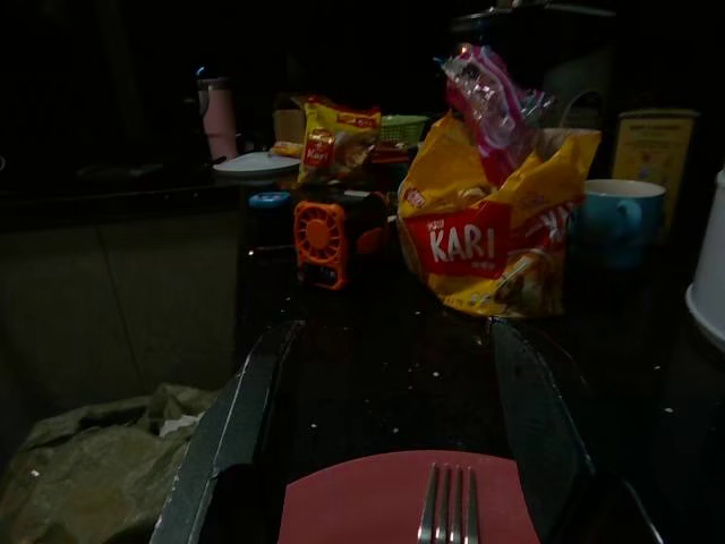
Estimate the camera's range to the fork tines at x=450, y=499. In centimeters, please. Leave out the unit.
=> 19.2
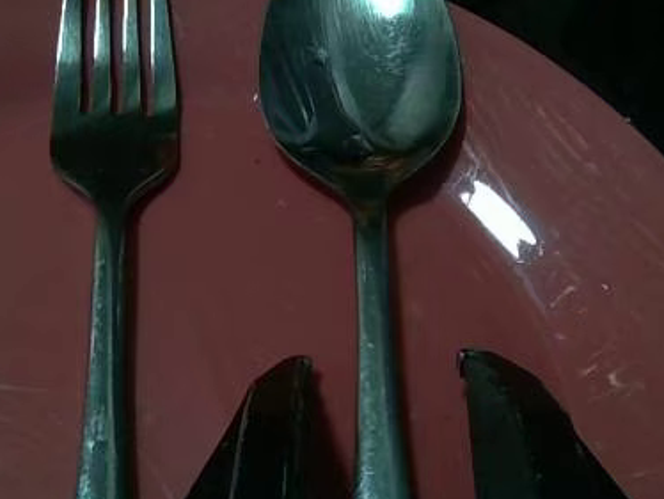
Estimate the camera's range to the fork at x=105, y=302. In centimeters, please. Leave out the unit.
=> 10.5
